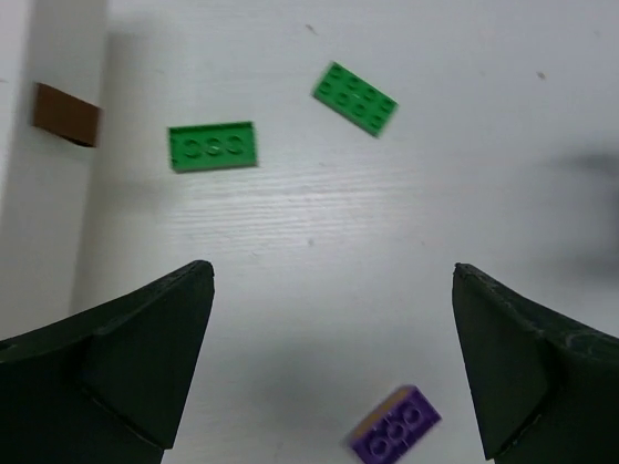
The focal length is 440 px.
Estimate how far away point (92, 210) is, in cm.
32.2
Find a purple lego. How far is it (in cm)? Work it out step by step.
Location: (394, 426)
Endpoints: (361, 458), (425, 398)
Span in pixels = √((425 − 361)² + (458 − 398)²) = 88 px
True span ≈ 6.2 cm
Distance = focal length × true span / span in pixels = 440 × 6.2 / 88 = 31.0 cm
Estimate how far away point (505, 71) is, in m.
0.380
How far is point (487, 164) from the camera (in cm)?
36.8
